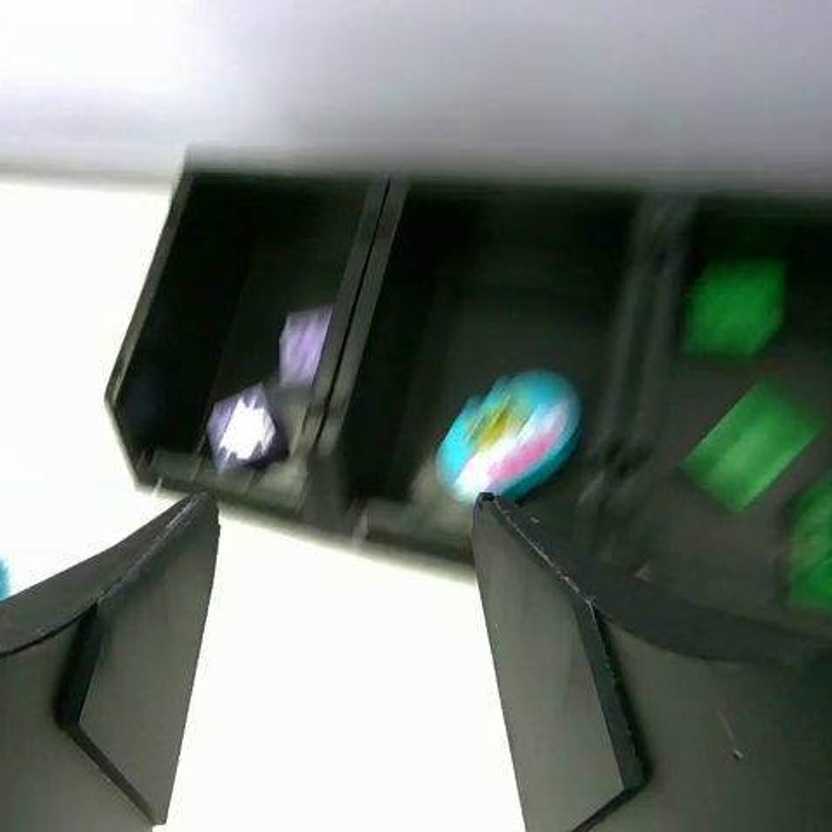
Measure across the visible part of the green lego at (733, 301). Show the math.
Physical size ≈ 4.3 cm
Endpoints: (731, 355), (736, 262)
Apparent size = √((736 - 731)² + (355 - 262)²) = 93 px
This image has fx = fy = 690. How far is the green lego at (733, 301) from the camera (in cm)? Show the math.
Depth = focal length · physical size / apparent size = 690 · 4.3 / 93 = 31.9 cm
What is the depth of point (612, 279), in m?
0.35
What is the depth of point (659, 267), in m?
0.27
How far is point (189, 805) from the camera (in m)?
0.35
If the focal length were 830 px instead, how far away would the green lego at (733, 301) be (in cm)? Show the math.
Depth = focal length · physical size / apparent size = 830 · 4.3 / 93 = 38.4 cm
